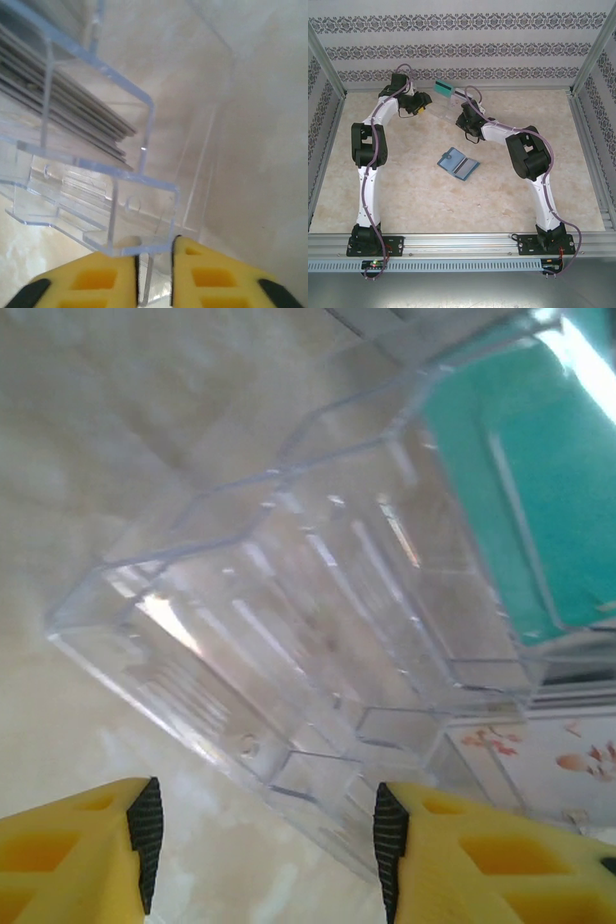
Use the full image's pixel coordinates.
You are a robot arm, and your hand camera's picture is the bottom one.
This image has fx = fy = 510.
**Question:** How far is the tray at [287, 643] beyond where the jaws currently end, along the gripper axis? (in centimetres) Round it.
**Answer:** Approximately 9 cm

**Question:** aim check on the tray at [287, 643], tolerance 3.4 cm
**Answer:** Yes

